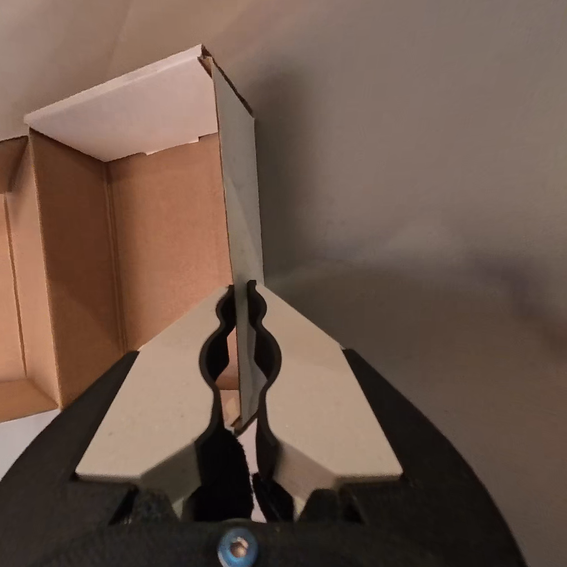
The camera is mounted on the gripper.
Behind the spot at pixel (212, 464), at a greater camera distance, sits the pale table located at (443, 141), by 91 millimeters.
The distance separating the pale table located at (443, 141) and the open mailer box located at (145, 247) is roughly 161 millimeters.
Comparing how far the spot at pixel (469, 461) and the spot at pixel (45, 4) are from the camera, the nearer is the spot at pixel (469, 461).
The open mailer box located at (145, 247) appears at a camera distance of 197 millimeters.
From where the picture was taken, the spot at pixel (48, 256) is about 162 millimeters away.
